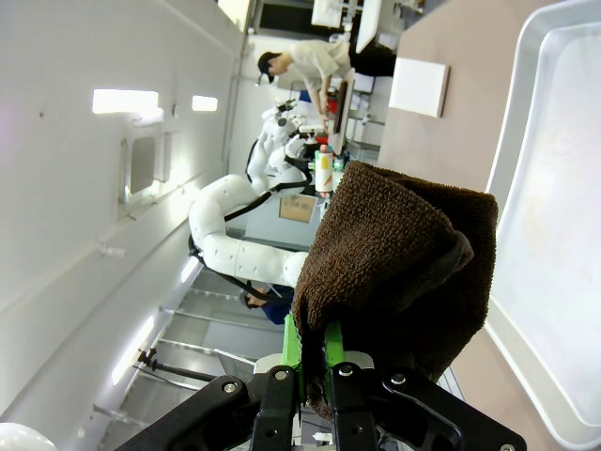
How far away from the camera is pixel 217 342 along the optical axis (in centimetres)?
386.0

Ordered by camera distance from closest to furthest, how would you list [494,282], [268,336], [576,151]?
[576,151] < [494,282] < [268,336]

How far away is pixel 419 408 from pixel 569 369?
0.25m

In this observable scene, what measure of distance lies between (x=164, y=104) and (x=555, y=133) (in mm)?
3459

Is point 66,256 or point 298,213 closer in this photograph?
point 66,256

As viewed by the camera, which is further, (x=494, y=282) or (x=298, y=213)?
(x=298, y=213)

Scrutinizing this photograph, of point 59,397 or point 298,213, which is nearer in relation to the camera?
point 59,397

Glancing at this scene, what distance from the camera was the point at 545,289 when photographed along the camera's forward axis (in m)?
0.27

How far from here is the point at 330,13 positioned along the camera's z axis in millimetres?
3887

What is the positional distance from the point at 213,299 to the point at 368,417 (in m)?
4.77

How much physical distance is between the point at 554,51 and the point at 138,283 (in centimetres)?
353.6

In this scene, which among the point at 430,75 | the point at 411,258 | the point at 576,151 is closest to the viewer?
the point at 411,258

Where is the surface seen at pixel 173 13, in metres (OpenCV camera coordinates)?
(-1.251, -2.137, 2.725)

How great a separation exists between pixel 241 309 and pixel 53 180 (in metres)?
3.21

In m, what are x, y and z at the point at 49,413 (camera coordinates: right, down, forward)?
(-1.773, 1.287, 1.683)

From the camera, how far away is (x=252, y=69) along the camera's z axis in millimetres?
5140

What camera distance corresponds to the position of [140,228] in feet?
10.07

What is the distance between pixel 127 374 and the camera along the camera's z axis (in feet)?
9.40

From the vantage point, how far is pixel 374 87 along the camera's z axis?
457.3 cm

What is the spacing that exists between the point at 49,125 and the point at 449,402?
2.27 metres

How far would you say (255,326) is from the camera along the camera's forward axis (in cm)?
425.2

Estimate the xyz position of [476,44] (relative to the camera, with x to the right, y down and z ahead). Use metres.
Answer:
(0.292, -0.310, 0.457)

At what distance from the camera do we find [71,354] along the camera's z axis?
2.05 metres
